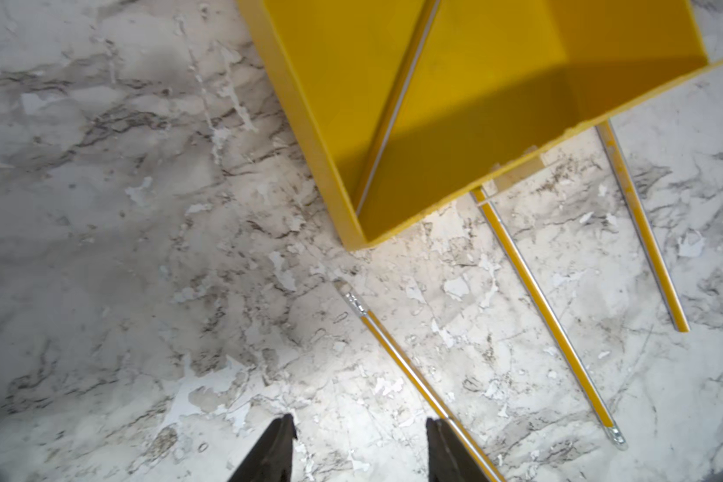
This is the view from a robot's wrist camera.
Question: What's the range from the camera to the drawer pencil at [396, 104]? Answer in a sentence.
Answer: The depth is 170 mm.

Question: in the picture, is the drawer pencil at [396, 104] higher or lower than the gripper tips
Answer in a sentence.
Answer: The drawer pencil at [396, 104] is higher in the picture.

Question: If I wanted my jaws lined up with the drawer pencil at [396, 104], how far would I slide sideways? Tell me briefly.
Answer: Estimate: 23 mm right.

